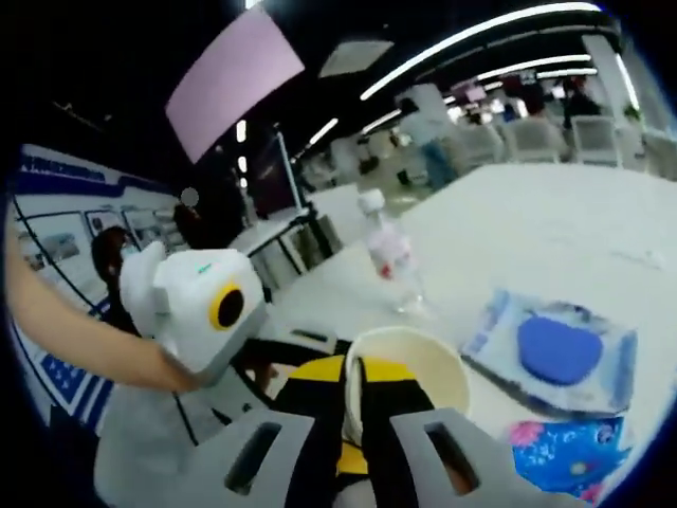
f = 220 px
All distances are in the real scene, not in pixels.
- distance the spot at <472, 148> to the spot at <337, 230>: 7.0ft
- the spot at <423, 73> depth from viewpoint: 11.5ft
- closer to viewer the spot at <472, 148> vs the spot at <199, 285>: The spot at <199, 285>
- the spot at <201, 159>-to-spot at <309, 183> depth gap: 15.1ft
